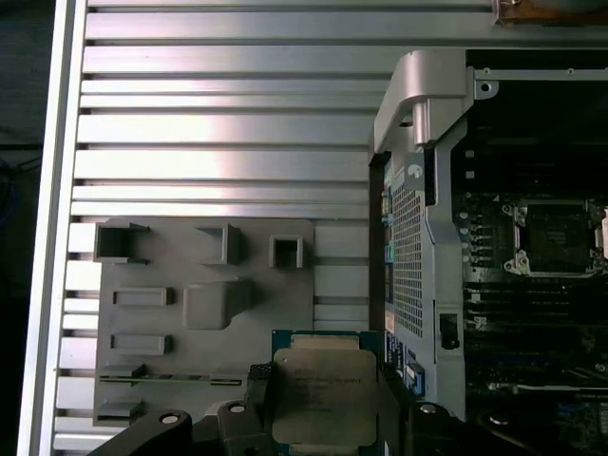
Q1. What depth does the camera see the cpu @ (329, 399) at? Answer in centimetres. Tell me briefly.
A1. The depth at the cpu @ (329, 399) is 15 centimeters.

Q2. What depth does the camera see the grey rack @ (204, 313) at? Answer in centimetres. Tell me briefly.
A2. The depth at the grey rack @ (204, 313) is 24 centimeters.

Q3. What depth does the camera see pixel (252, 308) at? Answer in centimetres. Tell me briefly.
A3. The depth at pixel (252, 308) is 38 centimeters.

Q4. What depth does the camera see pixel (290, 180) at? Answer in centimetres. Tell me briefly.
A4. The depth at pixel (290, 180) is 40 centimeters.

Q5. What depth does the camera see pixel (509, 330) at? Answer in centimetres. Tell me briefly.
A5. The depth at pixel (509, 330) is 35 centimeters.

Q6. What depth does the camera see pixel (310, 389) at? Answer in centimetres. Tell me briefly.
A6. The depth at pixel (310, 389) is 15 centimeters.

